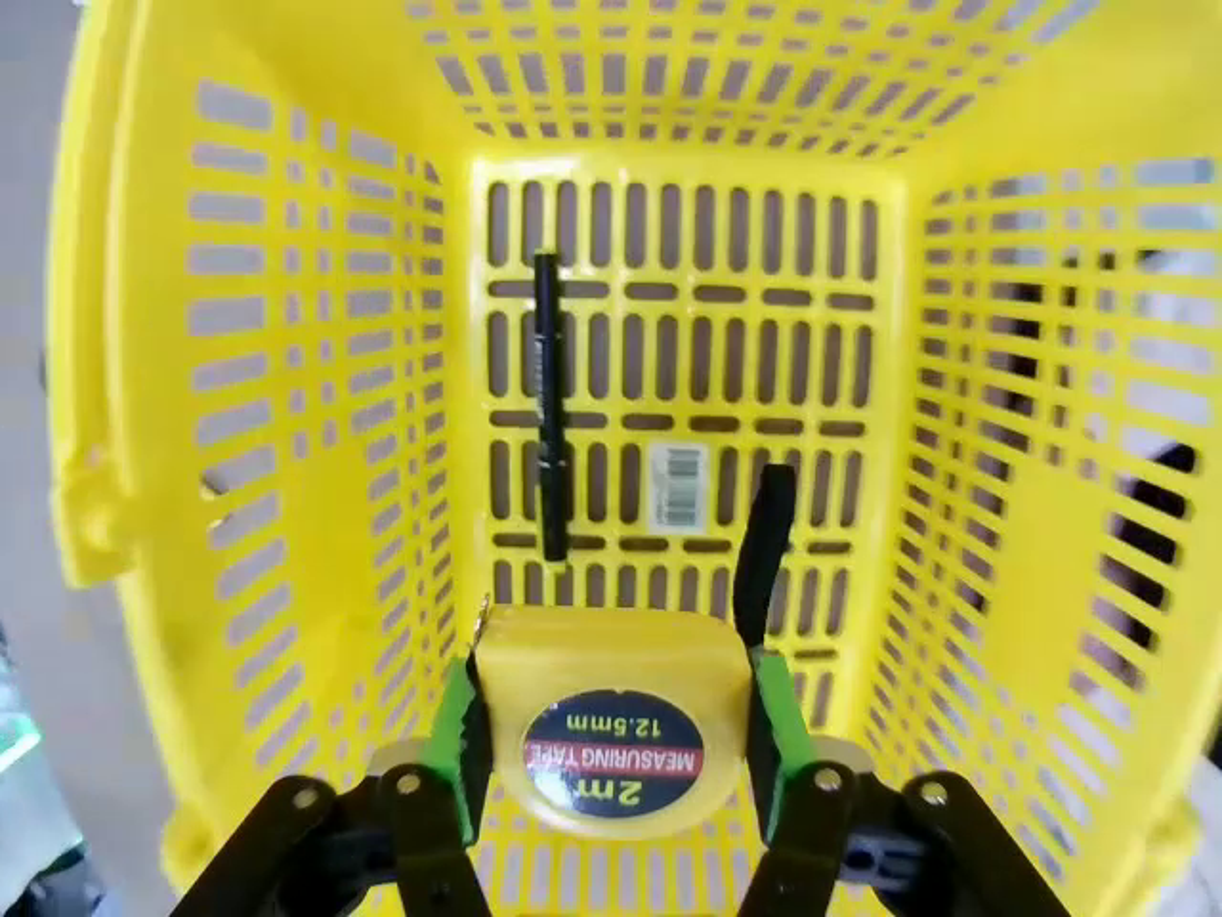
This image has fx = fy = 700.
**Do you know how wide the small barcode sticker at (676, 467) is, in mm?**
24 millimetres

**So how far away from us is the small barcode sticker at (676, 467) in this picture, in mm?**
289 millimetres

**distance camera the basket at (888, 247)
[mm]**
264 millimetres

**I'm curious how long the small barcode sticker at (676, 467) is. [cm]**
3.9 centimetres

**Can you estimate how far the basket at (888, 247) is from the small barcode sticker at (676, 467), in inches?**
5.1 inches

